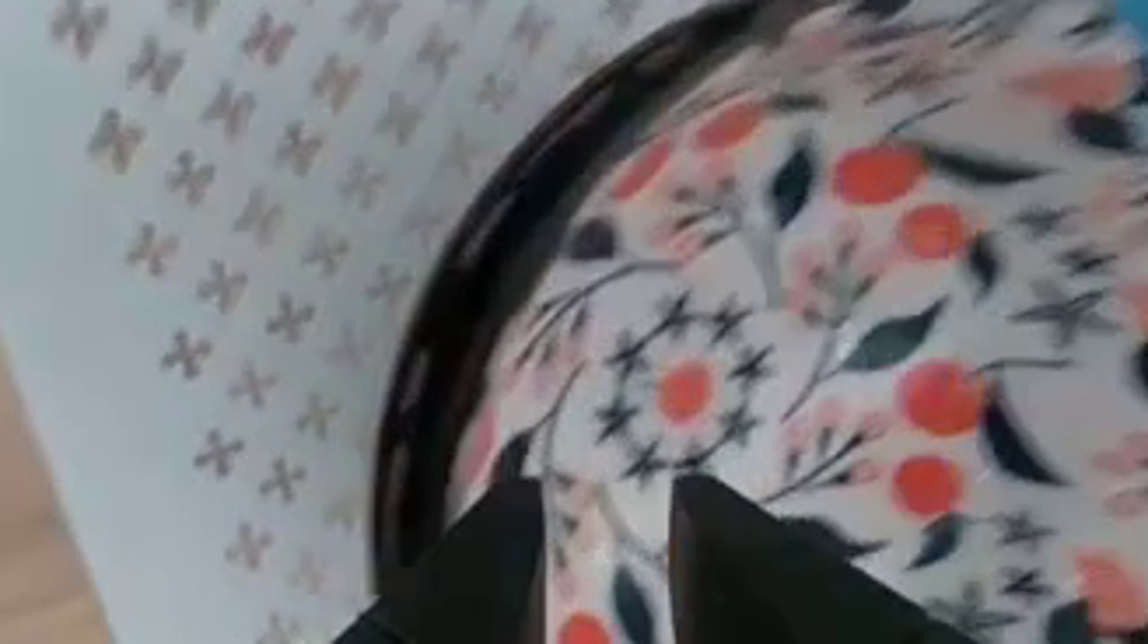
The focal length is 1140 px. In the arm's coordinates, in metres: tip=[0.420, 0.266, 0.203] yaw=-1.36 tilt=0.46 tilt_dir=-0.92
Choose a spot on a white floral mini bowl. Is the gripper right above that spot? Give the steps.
White floral mini bowl: pixel (876, 292)
Spot straight below the gripper: (372, 389)
Gap right in the picture ≈ 0.066 m
Gap up in the picture ≈ 0.017 m
Picture right, in the arm's axes = (cos(yaw), sin(yaw)) = (cos(-1.36), sin(-1.36)) = (0.209, -0.978)
Picture up, in the arm's axes = (-sin(yaw), cos(yaw)) = (0.978, 0.209)
Move = gap right × picture right + gap up × picture up = 0.066 × (0.209, -0.978) + 0.017 × (0.978, 0.209) = (0.030, -0.061) m
New position = tip + move = (0.420, 0.266) + (0.030, -0.061) = (0.450, 0.205) m
Length of the move = √(0.030² + (-0.061)²) = 0.068 m
Lined up (within 0.02 m)? 0.068 ≥ 0.02, so no
